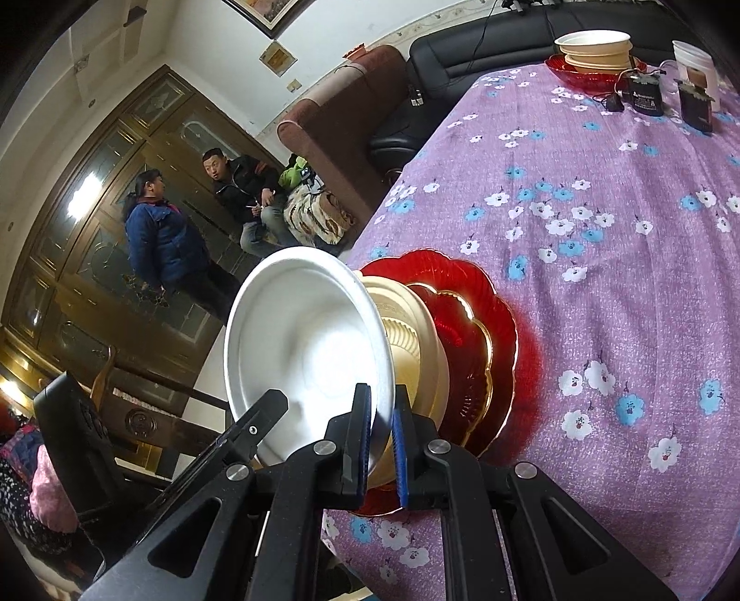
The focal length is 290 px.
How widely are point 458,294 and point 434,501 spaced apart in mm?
157

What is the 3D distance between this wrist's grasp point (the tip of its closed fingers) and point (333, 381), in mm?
56

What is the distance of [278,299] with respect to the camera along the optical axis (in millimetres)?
174

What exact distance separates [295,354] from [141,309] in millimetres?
2870

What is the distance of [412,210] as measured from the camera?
1.067 ft

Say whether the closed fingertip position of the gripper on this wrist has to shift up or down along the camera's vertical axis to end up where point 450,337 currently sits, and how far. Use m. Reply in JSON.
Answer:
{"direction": "up", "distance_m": 0.022}

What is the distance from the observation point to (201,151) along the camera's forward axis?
2.201m

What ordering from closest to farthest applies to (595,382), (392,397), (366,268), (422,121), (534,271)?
(392,397)
(595,382)
(534,271)
(366,268)
(422,121)

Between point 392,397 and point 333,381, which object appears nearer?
point 392,397

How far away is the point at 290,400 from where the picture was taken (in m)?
0.182

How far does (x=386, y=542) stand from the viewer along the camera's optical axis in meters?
0.153

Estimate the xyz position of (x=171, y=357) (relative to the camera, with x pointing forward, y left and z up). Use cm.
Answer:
(232.7, 209.0, -40.3)

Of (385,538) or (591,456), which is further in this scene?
(385,538)

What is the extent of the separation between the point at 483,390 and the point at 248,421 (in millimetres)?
136

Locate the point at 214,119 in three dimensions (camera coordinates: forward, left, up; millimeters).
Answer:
(2171, 1781, 2168)

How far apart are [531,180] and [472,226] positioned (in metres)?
0.091

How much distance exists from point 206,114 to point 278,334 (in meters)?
3.428

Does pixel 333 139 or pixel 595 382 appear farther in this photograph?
pixel 333 139

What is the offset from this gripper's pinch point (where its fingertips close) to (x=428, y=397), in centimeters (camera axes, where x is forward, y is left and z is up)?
(0.8, -2.4, -0.3)

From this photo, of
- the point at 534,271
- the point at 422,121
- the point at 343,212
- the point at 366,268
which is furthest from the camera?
the point at 343,212

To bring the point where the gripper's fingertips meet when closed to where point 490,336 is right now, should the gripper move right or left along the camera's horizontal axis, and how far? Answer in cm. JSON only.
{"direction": "right", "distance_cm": 7.0}

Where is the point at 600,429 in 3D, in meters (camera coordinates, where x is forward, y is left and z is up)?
(0.121, -0.133, -0.067)

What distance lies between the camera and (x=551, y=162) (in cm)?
24.1

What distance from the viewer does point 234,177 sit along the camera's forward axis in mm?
1758

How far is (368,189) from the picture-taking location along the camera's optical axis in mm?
1334

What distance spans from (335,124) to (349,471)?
138.8 cm

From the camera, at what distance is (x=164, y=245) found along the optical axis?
1.233 meters
